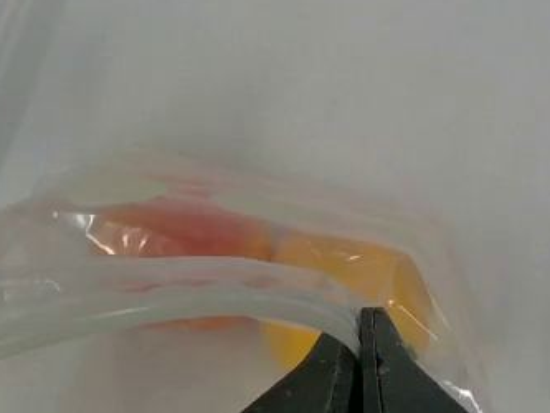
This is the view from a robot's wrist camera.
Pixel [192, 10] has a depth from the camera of 429mm.
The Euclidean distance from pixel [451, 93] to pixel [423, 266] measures 112mm.
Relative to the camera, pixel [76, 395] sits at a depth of 347mm.
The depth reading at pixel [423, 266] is 348mm.
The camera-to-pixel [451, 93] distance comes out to 387mm.
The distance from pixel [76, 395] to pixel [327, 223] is 158mm.
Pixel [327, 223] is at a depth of 361mm.
